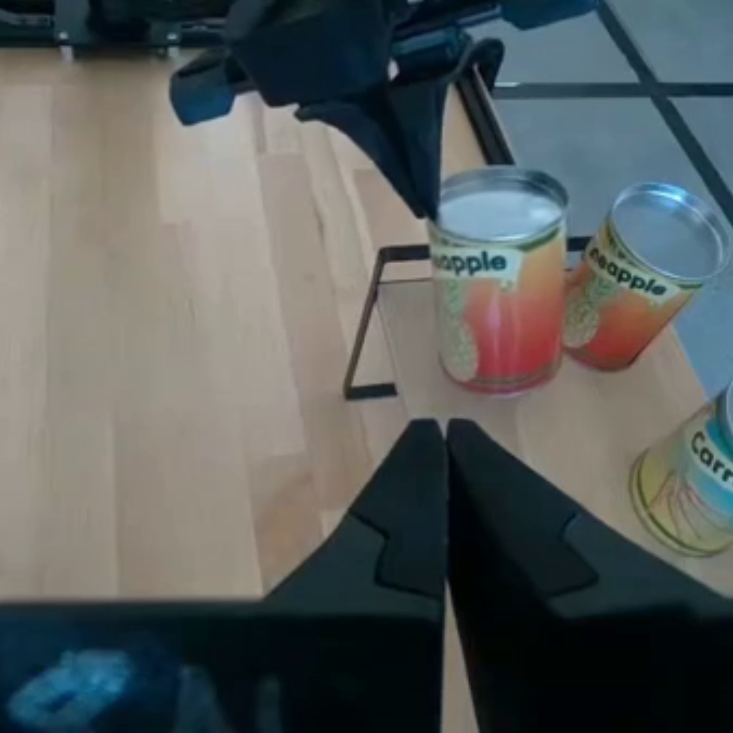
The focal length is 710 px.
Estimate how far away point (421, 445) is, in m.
0.095
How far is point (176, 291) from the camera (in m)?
0.599
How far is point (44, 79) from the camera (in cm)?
70.8
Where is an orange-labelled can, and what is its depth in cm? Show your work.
Location: (660, 246)
Edges: (594, 237), (674, 314)
Span in pixels = √((674 − 594)² + (314 − 237)²) = 111 px
Real span ≈ 6.1 cm
Depth = focal length × real span ÷ span in pixels = 710 × 6.1 ÷ 111 = 39.0 cm
